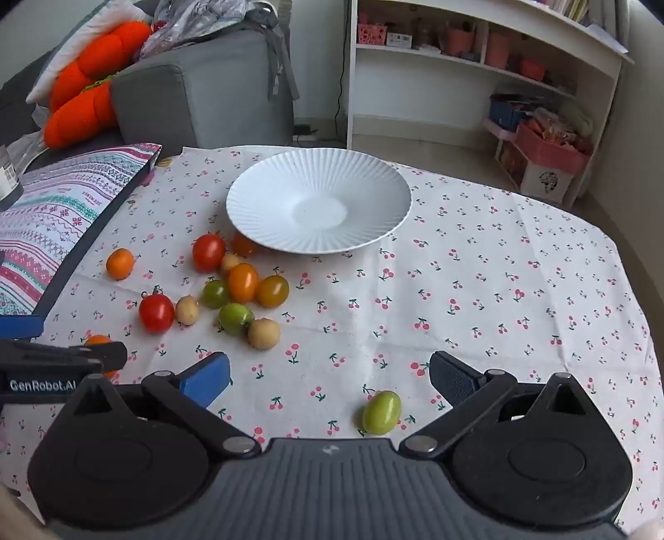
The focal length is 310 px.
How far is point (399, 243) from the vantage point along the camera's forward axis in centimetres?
39.6

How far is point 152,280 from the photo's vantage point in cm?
31.6

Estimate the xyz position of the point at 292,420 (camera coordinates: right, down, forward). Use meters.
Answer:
(-0.030, 0.111, 0.230)

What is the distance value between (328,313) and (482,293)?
7.69 inches

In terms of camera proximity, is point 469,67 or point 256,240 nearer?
point 256,240

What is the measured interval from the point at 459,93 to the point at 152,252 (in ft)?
4.38

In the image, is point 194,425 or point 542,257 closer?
point 194,425

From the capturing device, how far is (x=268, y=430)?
0.22 metres

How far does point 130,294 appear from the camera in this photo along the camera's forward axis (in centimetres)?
29.8

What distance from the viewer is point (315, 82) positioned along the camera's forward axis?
3.549 ft

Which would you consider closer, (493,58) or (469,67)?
(493,58)

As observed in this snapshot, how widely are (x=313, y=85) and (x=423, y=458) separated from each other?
134.7 cm

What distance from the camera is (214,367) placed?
0.11 metres

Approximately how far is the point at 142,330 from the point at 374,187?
333 mm

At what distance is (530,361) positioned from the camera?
28.0 cm

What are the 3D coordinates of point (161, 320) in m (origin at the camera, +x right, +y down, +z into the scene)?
(-0.161, 0.036, 0.263)

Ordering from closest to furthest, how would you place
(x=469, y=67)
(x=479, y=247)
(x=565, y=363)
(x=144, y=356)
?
(x=144, y=356) < (x=565, y=363) < (x=479, y=247) < (x=469, y=67)

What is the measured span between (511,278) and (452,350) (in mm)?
170

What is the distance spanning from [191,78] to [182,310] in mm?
448

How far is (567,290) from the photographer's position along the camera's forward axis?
0.36 metres

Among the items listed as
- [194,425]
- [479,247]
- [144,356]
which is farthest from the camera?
[479,247]

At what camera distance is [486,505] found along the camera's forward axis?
0.04 meters

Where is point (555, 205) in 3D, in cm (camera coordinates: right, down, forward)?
(91.9, -31.2, 97.8)
